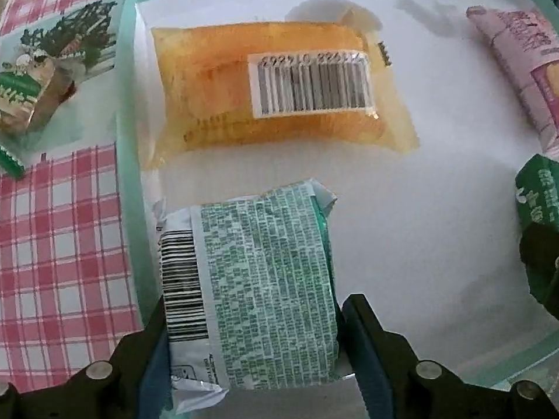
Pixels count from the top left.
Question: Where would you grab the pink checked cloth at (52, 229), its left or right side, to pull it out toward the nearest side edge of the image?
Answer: Left

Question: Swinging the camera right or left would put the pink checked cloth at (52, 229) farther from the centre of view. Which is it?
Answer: Right

